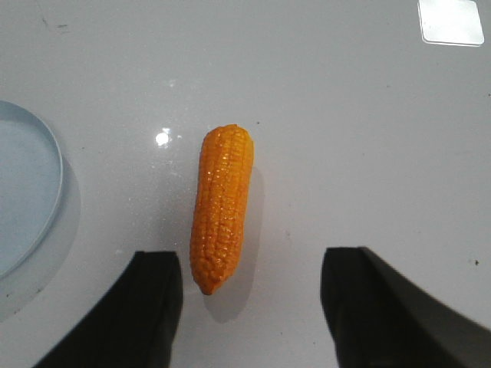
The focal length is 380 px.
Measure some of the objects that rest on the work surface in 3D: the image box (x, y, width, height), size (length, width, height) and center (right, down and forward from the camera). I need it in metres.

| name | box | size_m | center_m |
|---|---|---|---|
| orange toy corn | [190, 124, 64, 171] | [0.128, 0.040, 0.044] | [-0.019, 0.020, 0.301] |

